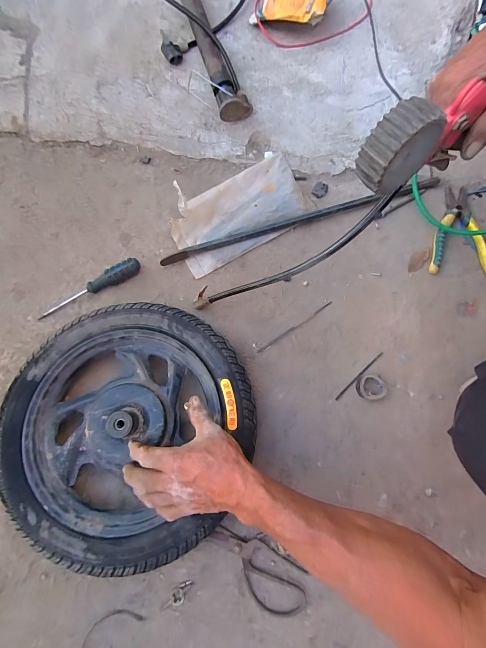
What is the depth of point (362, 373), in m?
0.47
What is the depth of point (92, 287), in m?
0.50
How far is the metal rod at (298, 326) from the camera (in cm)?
49.9
